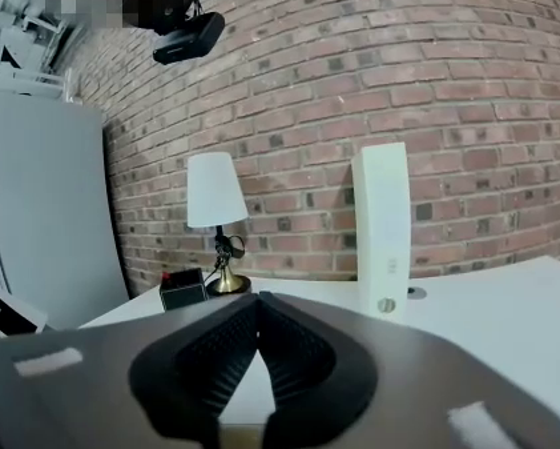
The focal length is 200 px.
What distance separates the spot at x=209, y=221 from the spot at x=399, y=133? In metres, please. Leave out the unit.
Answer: 0.502
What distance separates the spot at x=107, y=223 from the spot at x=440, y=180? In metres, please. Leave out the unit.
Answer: 1.215
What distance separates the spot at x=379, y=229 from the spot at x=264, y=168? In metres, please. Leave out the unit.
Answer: 0.371
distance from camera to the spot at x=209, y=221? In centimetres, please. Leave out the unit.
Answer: 43.9
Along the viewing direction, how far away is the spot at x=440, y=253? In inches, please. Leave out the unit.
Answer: 18.4
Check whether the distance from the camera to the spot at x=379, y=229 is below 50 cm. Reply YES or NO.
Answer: YES
